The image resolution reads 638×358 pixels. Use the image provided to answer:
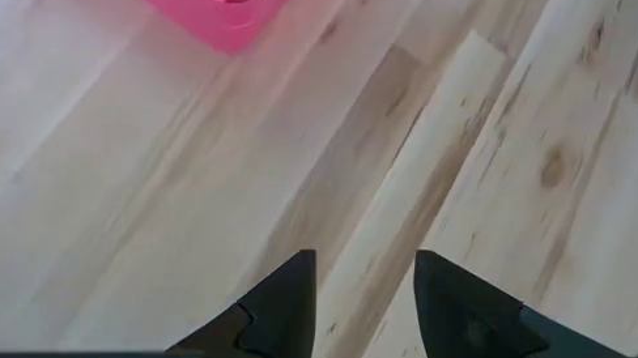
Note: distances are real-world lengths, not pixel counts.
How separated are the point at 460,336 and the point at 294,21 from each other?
10.28 inches

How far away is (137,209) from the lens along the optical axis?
247 millimetres

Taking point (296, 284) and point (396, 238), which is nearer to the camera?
point (296, 284)

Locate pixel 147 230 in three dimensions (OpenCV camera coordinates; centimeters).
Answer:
(-9.9, 3.0, 24.6)

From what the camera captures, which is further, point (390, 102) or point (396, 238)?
point (390, 102)

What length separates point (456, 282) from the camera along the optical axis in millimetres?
83

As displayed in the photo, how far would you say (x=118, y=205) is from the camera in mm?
246

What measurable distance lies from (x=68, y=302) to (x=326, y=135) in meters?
0.178

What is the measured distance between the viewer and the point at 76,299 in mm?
231

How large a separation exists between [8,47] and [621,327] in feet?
1.466

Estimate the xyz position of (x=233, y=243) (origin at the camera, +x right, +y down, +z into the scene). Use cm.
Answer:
(-5.1, 3.9, 25.4)

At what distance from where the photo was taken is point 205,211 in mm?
255

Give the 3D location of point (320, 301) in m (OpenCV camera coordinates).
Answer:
(0.001, 0.075, 0.258)

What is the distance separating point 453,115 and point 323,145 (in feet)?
0.329

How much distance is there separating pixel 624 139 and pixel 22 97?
427 millimetres

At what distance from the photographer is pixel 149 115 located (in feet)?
0.854

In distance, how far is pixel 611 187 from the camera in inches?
12.71

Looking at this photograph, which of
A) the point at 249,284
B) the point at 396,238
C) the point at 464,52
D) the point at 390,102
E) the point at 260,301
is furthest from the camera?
the point at 464,52

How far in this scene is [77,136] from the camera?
0.818 feet

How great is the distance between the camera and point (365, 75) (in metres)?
0.297

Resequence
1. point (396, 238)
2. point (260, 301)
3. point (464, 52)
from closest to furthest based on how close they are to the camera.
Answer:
point (260, 301), point (396, 238), point (464, 52)

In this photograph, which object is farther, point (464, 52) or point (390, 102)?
point (464, 52)
